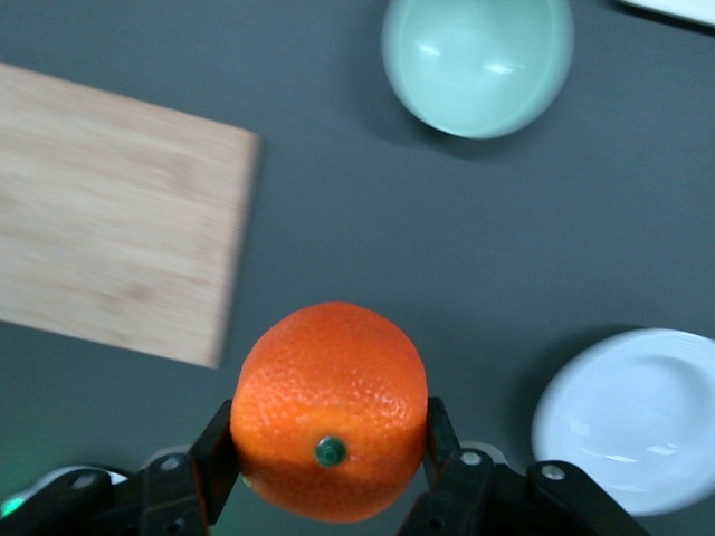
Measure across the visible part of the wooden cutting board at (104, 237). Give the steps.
True size ≈ 23.9 cm
Edge pixels: (82, 337), (135, 101)
Apparent size = sqrt((135 - 82)^2 + (337 - 101)^2) = 242 px
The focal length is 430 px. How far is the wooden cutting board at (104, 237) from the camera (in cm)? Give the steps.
Distance from the camera = focal length * true size / apparent size = 430 * 23.9 / 242 = 42.5 cm
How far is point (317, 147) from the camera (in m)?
0.40
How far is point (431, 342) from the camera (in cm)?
45.3
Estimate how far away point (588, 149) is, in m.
0.40
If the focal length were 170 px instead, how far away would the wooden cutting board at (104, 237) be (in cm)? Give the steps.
Distance from the camera = focal length * true size / apparent size = 170 * 23.9 / 242 = 16.8 cm
